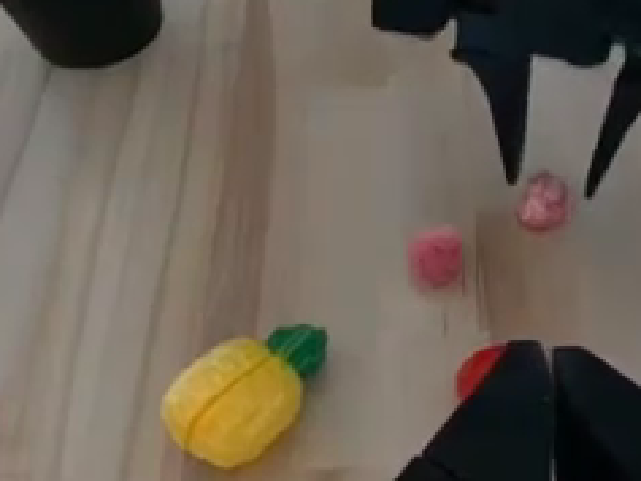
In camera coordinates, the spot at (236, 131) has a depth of 53 centimetres.
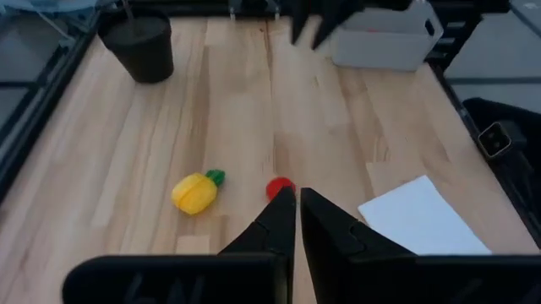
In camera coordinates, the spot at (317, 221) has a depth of 8 centimetres.
